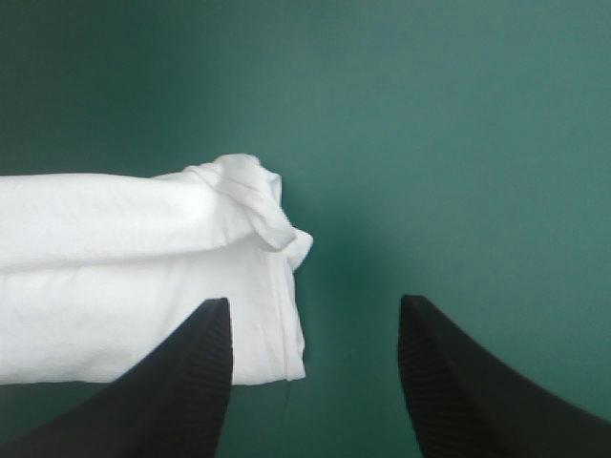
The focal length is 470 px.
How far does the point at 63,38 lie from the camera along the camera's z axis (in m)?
0.265

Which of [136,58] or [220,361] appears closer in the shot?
[220,361]

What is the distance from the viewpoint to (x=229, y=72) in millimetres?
261

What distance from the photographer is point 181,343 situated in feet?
0.310

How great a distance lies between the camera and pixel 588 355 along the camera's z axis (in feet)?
0.824

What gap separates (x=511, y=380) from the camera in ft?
0.262

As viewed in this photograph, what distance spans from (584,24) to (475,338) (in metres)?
0.176

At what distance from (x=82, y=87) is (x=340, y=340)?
7.87 inches

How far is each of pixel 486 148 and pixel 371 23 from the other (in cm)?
9.2

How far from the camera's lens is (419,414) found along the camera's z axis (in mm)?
104

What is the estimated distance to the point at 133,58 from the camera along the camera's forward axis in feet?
0.864

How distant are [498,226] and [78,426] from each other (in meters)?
0.232

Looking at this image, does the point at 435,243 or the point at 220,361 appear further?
the point at 435,243

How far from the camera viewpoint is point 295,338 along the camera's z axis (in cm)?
24.4

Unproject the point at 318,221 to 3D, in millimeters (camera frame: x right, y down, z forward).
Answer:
(8, 8, 260)

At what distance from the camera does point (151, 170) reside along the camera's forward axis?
26.3cm

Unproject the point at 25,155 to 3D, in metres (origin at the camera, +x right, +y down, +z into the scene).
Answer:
(-0.156, -0.029, 0.265)

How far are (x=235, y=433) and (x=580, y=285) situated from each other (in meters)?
0.201

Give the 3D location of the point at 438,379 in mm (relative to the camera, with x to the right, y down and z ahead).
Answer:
(25, 33, 90)

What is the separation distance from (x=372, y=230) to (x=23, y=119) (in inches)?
8.02

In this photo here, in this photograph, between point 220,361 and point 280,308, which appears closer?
point 220,361
